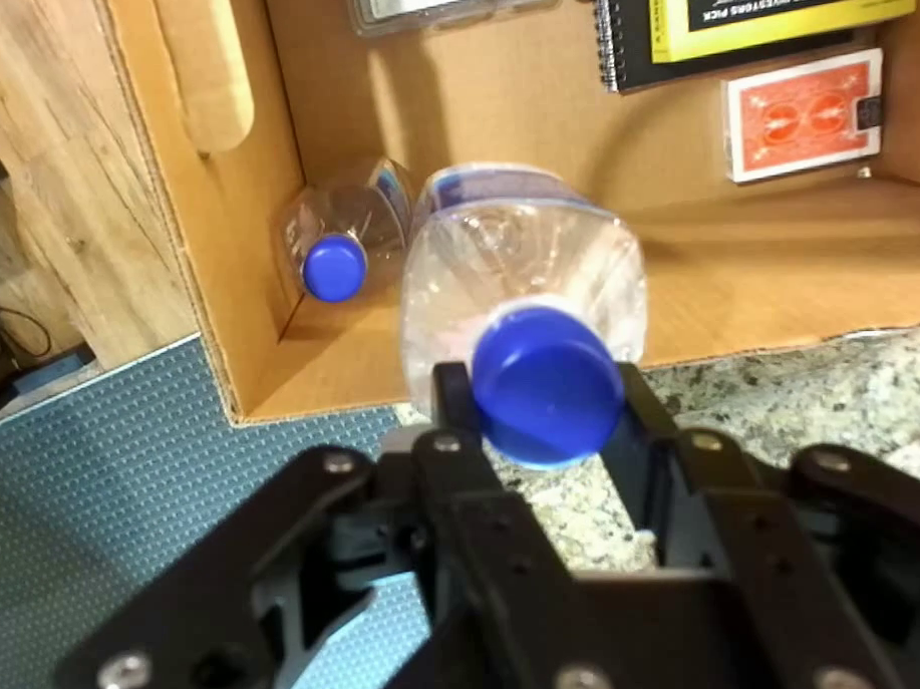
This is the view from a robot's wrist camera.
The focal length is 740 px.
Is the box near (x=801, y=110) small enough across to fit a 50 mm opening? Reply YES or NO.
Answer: NO
